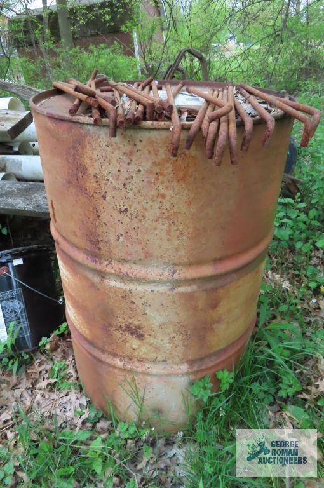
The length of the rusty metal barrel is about 79.6 cm.
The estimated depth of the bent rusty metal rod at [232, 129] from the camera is 102.8 cm.
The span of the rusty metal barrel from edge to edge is 54.7 cm.
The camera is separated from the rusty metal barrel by 122.1 cm.
